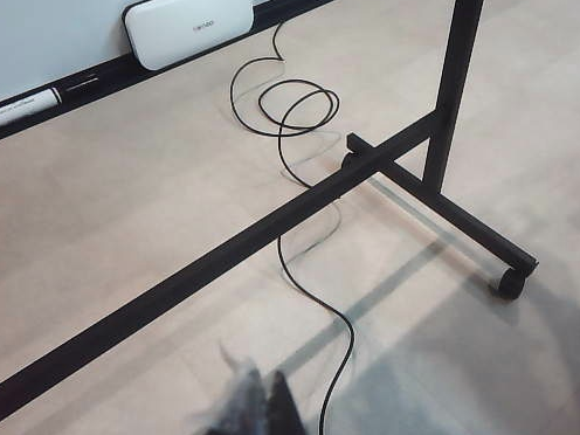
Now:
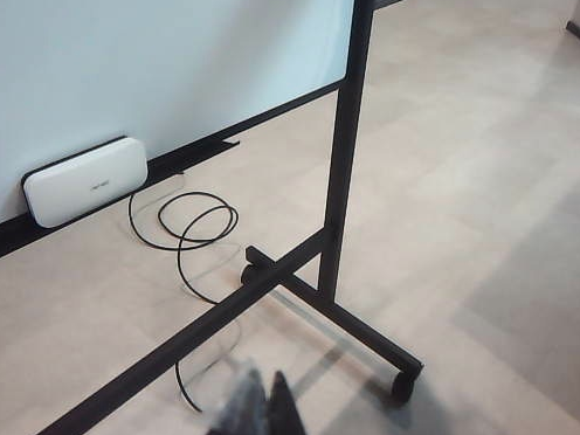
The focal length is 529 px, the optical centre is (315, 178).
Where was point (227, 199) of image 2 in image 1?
[327, 87]
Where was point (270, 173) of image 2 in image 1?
[373, 62]
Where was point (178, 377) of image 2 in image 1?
[280, 254]
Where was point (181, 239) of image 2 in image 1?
[281, 125]
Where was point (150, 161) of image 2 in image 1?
[255, 7]
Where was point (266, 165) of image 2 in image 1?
[368, 53]
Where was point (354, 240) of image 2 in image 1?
[463, 133]
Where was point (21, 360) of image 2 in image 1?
[135, 230]
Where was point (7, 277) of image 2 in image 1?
[120, 154]
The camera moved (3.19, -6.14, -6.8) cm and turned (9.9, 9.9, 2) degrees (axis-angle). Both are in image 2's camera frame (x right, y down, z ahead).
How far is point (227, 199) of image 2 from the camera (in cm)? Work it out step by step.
Match in image 1: (327, 87)
Lens distortion: small
Corrected for the turn = (327, 87) rotated by (-9.9, -9.9, -2) degrees = (234, 180)
Parallax in y = 180 - 199 = -19 px
Pixels from centre = 180 - 178 = 2 px
Depth = (focal length * move down - pixels from centre * move ahead) / parallax = (529 * (-6.14) - 2 * (-6.8)) / (-19) = (-3248.06 - (-13.6)) / (-19) = -3234.46 / (-19) = 170.2 cm
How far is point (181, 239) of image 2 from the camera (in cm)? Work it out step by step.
Match in image 1: (281, 125)
Lens distortion: small
Corrected for the turn = (281, 125) rotated by (-9.9, -9.9, -2) degrees = (187, 220)
Parallax in y = 220 - 239 = -19 px
Pixels from centre = 220 - 178 = 42 px
Depth = (focal length * move down - pixels from centre * move ahead) / parallax = (529 * (-6.14) - 42 * (-6.8)) / (-19) = (-3248.06 - (-285.6)) / (-19) = -2962.46 / (-19) = 155.9 cm
